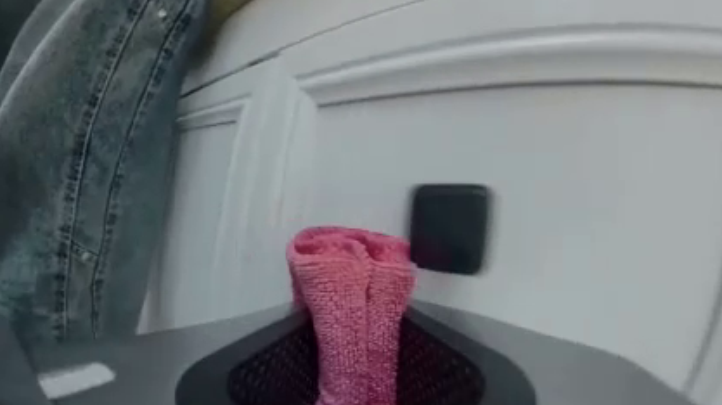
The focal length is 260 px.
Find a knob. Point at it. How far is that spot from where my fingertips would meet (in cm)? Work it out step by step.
Where the fingertips would meet: at (352, 296), depth ≈ 10.7 cm
Knob: at (451, 225), depth ≈ 8.4 cm
Forward = object depth − fingertip depth = 8.4 − 10.7 = -2.3 cm
Right of the fingertips ≈ 3.5 cm
Down from the fingertips ≈ -3.6 cm
Distance = √(forward² + right² + down²) = √((-2.3)² + 3.5² + (-3.6)²) = 5.5 cm
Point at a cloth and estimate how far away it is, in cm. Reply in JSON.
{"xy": [350, 334], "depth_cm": 7.9}
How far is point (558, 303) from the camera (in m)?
0.073
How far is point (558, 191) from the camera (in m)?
0.079
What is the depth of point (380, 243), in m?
0.098
